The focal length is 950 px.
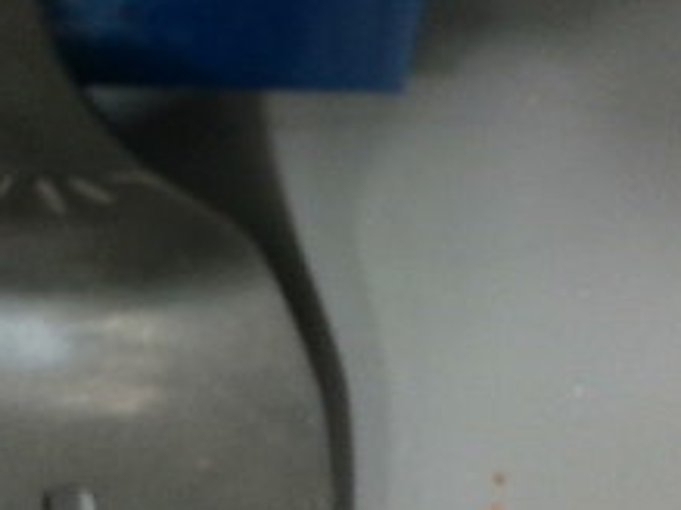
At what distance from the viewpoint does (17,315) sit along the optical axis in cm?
7.6

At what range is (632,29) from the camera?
0.227 ft

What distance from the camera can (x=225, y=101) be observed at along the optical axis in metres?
0.072

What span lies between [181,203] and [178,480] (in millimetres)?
23

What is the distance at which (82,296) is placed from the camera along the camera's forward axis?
0.247 feet

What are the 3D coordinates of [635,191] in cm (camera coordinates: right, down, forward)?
(2.2, -0.5, 7.2)

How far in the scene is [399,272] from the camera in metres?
0.075

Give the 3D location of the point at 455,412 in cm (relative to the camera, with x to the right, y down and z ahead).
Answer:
(0.9, 1.3, 7.8)

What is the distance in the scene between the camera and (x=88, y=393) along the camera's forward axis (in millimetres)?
77

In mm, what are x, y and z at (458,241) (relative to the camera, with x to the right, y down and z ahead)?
(9, -1, 74)

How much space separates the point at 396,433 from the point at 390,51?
31 millimetres

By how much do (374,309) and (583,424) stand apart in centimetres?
2.0

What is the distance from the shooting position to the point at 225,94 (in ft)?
0.234

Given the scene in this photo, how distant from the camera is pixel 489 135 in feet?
0.235

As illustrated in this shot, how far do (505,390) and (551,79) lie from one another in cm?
2.5

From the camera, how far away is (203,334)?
0.076 metres

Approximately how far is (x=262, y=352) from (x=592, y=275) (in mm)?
27
